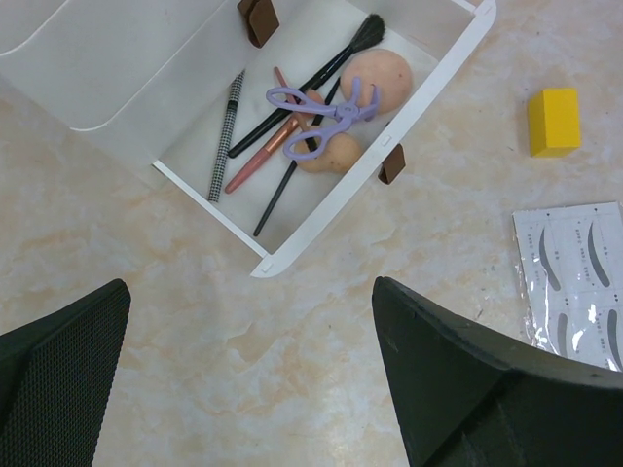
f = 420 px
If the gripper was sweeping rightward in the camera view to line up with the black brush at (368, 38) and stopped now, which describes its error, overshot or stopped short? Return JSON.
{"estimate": "stopped short"}
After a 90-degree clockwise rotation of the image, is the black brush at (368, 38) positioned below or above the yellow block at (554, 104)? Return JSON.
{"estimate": "above"}
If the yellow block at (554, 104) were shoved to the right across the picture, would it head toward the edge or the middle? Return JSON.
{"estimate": "the edge"}
